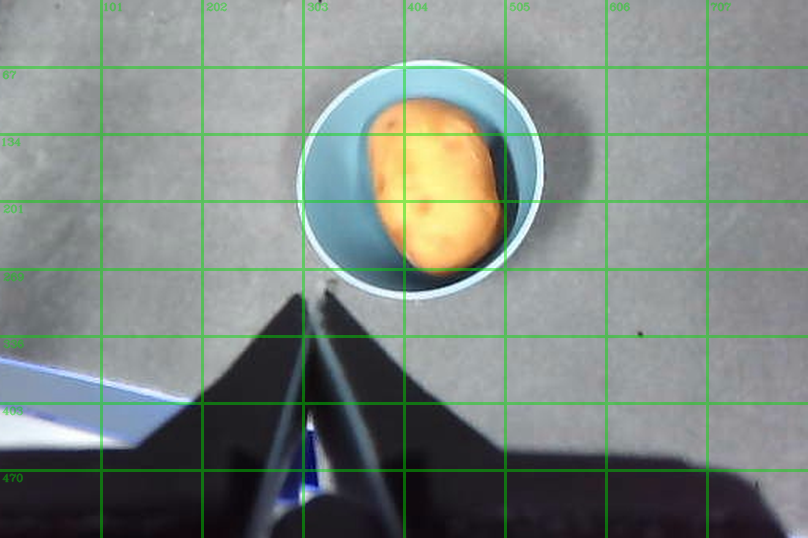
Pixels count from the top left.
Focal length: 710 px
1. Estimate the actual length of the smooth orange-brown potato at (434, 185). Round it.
3 in.
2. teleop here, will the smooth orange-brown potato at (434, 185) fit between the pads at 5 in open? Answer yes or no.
Yes
